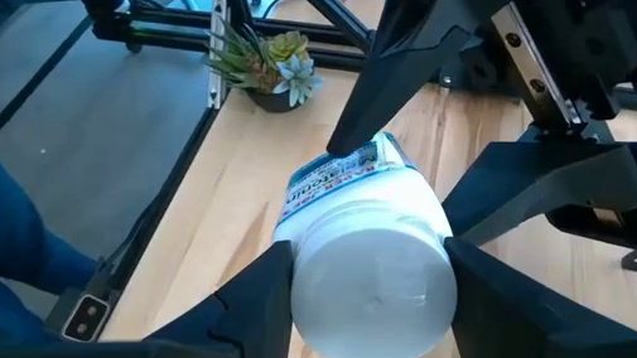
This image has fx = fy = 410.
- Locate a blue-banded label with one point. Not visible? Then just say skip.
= 341,179
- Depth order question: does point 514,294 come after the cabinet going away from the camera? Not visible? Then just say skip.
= skip
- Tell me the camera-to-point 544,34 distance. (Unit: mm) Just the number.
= 143
